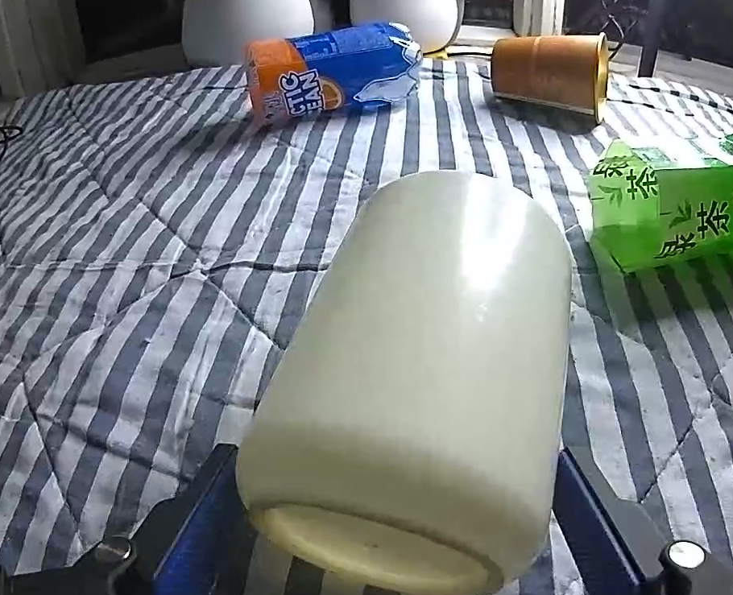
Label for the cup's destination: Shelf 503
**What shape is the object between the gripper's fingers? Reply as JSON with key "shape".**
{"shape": "cylinder"}

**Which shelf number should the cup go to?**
Shelf 503

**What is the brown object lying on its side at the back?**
It looks like a paper cup.

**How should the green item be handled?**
Grip it gently so its thin-looking sides don't get crushed.

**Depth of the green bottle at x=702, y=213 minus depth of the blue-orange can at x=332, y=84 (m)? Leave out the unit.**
-0.153

